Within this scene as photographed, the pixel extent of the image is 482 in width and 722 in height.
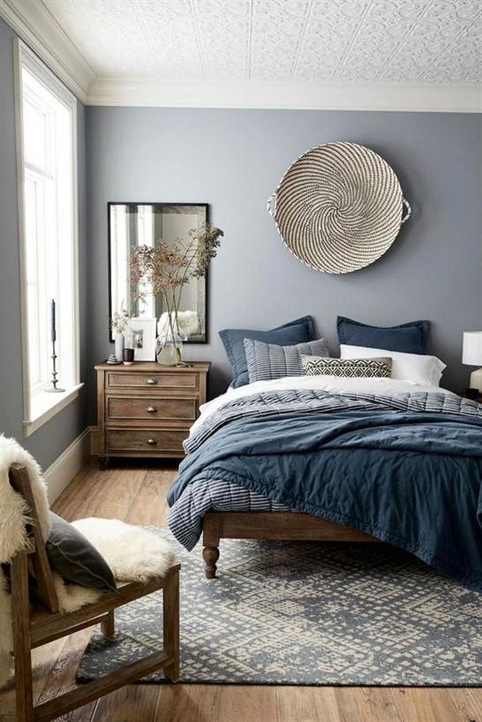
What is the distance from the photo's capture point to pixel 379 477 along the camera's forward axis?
293cm

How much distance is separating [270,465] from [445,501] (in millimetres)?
734

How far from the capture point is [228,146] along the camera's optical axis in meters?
5.00

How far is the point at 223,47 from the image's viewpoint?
13.5ft

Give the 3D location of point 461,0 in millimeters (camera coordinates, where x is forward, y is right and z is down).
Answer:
(3400, 1064, -1745)

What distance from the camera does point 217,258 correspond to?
5.07 metres

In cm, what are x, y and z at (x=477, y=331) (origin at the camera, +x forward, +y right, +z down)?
(495, 166, -21)

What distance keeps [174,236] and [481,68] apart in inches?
90.7

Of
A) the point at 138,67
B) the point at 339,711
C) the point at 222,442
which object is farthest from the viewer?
the point at 138,67

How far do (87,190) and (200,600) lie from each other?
3220 millimetres

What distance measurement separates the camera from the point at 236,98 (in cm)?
492

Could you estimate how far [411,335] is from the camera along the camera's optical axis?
16.3 ft

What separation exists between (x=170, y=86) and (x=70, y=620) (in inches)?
154

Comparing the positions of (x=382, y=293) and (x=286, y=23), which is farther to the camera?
(x=382, y=293)

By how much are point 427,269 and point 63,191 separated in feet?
8.51

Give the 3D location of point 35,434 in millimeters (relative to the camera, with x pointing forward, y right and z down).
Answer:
(3797, -1107, 395)

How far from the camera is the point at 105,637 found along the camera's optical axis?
8.31ft

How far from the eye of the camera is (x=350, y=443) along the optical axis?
9.94 feet

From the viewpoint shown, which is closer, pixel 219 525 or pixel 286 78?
pixel 219 525

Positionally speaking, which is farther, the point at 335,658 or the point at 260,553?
the point at 260,553

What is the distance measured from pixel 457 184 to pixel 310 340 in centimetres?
154

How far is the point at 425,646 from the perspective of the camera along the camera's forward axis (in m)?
2.52

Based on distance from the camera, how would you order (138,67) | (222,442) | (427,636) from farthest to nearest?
1. (138,67)
2. (222,442)
3. (427,636)
